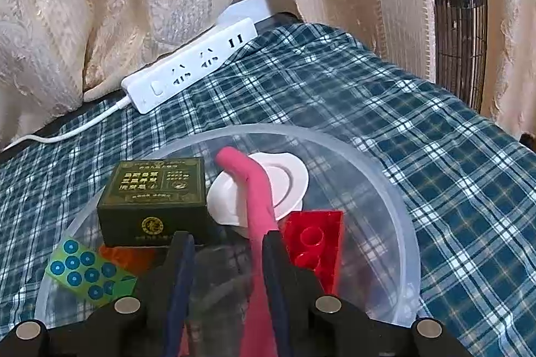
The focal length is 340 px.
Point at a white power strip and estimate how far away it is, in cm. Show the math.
Pixel: (169, 76)
Endpoints: (183, 47), (201, 79)
Apparent size = √((201 − 183)² + (79 − 47)²) = 37 px
Physical size ≈ 4.6 cm
Depth = focal length × physical size / apparent size = 340 × 4.6 / 37 = 42.3 cm
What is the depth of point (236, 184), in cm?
21.1
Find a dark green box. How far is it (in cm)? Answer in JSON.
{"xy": [151, 199], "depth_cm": 19.3}
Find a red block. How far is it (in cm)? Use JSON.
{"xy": [311, 233], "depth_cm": 17.2}
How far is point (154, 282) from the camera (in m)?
0.09
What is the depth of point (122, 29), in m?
0.44
